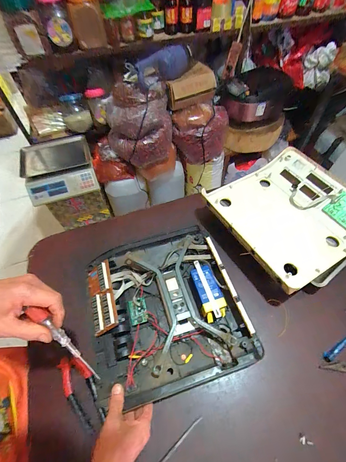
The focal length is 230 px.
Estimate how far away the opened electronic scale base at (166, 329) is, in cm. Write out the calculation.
Endpoints: (97, 399), (260, 340)
True size ≈ 38.4 cm
Size in the image = √((260 - 97)² + (399 - 340)²) = 173 px
Depth = focal length × true size / size in the image = 230 × 38.4 / 173 = 51.1 cm
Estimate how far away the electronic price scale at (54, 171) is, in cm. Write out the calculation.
Endpoints: (20, 176), (91, 157)
True size ≈ 38.4 cm
Size in the image = √((91 - 20)² + (176 - 157)²) = 73 px
Depth = focal length × true size / size in the image = 230 × 38.4 / 73 = 121.0 cm
